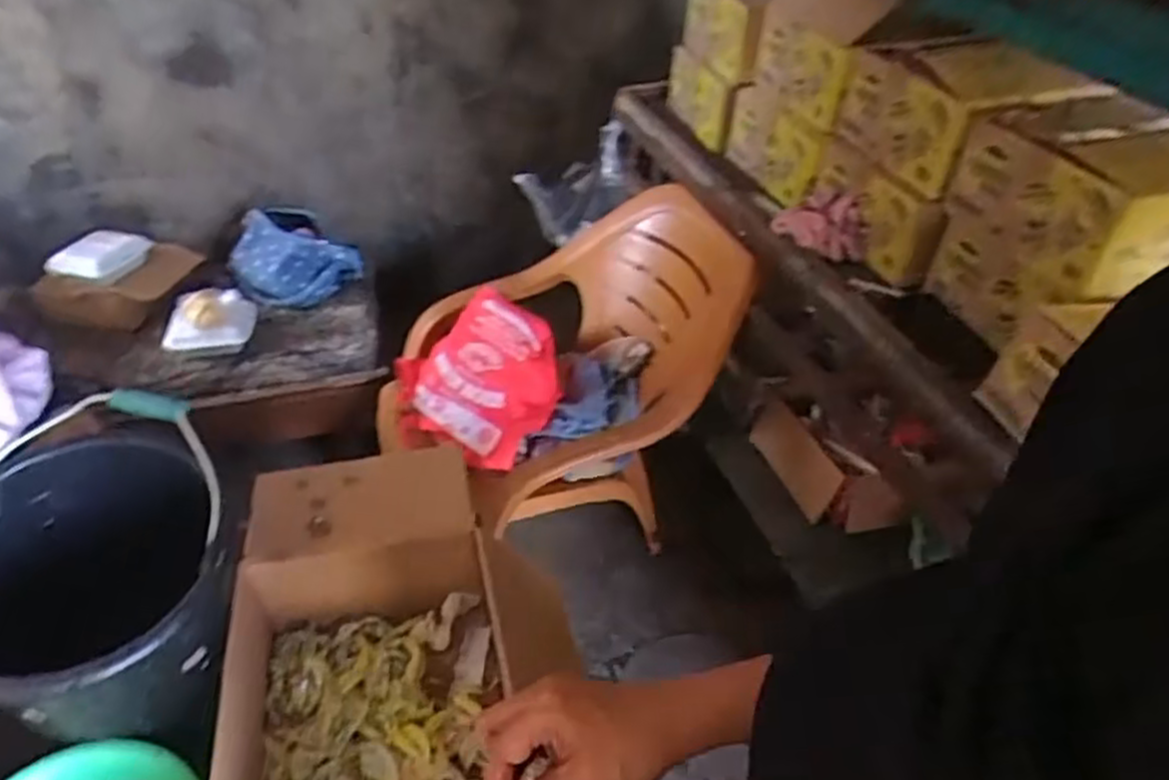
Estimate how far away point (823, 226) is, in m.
1.227
